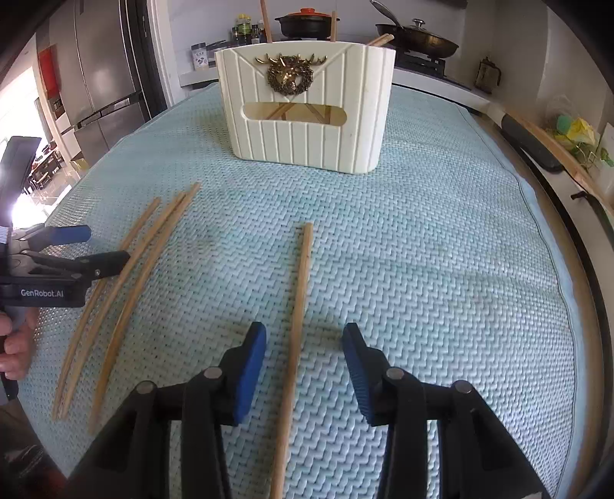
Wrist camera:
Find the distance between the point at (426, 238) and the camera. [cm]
~16.7 cm.
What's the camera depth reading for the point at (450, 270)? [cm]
~15.0 cm.
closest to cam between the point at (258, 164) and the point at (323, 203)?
The point at (323, 203).
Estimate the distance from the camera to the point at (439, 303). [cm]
~13.5 cm.
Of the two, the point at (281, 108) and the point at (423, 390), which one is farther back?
The point at (281, 108).
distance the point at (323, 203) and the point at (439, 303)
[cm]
~11.7 cm.
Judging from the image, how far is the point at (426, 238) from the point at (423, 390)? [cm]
~13.3 cm.
